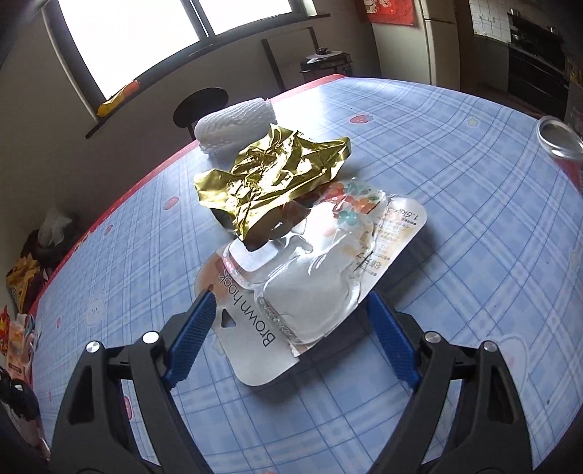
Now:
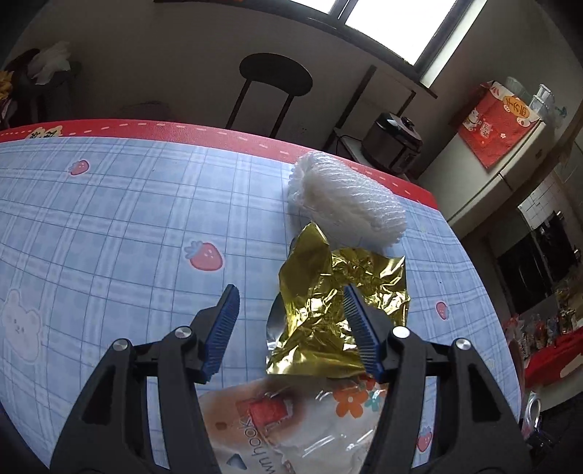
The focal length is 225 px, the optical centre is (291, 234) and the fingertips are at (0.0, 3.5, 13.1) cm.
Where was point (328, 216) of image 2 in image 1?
[222, 140]
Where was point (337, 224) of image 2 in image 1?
[230, 140]
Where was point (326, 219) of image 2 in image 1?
[224, 144]
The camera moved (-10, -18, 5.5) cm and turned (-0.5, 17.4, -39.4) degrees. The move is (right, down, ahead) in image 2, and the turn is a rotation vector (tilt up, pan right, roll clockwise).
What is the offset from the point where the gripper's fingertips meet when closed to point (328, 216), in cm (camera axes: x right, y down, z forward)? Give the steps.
Match in image 1: (222, 140)
Lens distortion: too large to triangulate
Depth by eye: about 19.5 cm
Right of the camera = (x - centre x) * depth / focal length = (328 - 291) * 19.5 / 225 = 3.2 cm
Down from the camera = (y - centre y) * depth / focal length = (216 - 234) * 19.5 / 225 = -1.6 cm
From the fingertips = (right, down, depth) - fingertips = (3.2, -1.6, 19.5) - (0.0, 3.5, 13.1) = (3.2, -5.1, 6.4) cm
Between the fingers? no
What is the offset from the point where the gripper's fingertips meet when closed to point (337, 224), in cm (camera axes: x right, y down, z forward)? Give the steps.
Match in image 1: (230, 140)
Lens distortion: too large to triangulate
Depth by eye: about 19.6 cm
Right of the camera = (x - centre x) * depth / focal length = (337 - 291) * 19.6 / 225 = 4.0 cm
Down from the camera = (y - centre y) * depth / focal length = (224 - 234) * 19.6 / 225 = -0.9 cm
From the fingertips = (right, down, depth) - fingertips = (4.0, -0.9, 19.6) - (0.0, 3.5, 13.1) = (4.0, -4.4, 6.5) cm
Between the fingers? no
